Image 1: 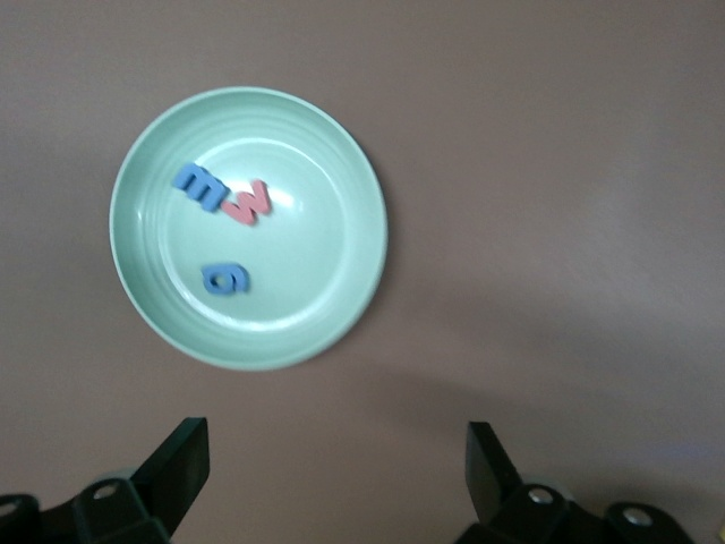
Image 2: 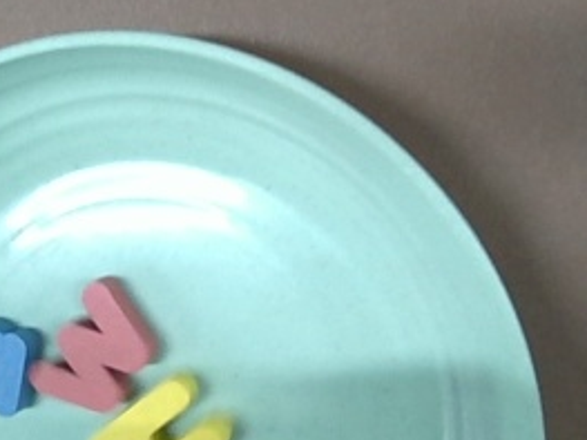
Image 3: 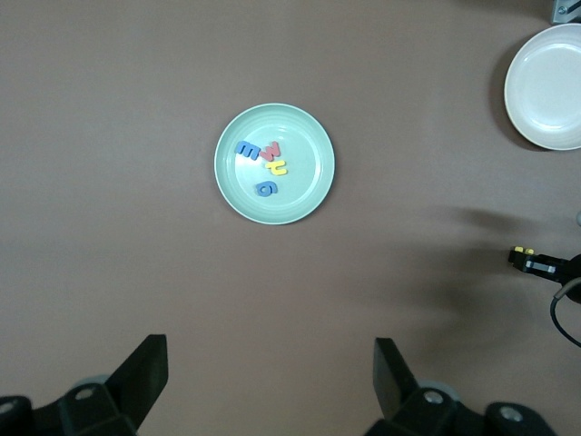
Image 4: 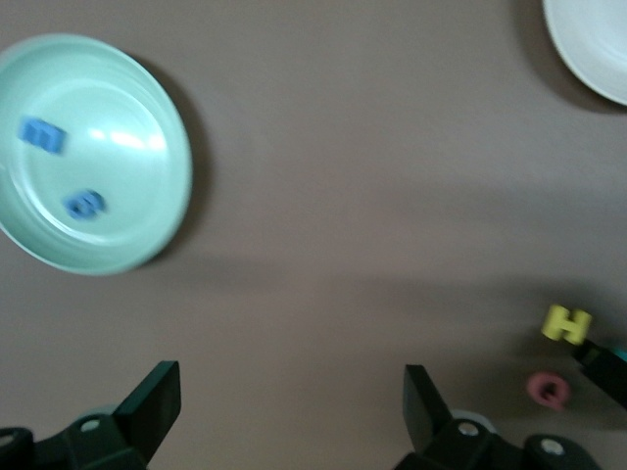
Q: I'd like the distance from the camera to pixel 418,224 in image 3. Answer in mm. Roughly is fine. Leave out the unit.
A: 614
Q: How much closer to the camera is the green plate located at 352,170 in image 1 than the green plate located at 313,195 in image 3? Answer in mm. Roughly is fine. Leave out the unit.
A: 283
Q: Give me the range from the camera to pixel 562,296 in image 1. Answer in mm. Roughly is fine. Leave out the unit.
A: 334
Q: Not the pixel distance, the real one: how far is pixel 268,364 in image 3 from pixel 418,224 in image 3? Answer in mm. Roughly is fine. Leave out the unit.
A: 369
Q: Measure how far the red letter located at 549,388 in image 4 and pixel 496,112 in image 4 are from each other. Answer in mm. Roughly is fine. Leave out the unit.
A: 265
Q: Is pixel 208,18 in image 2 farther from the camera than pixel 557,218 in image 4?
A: no
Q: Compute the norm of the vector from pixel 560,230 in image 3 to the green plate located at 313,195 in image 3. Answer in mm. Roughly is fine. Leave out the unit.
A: 439
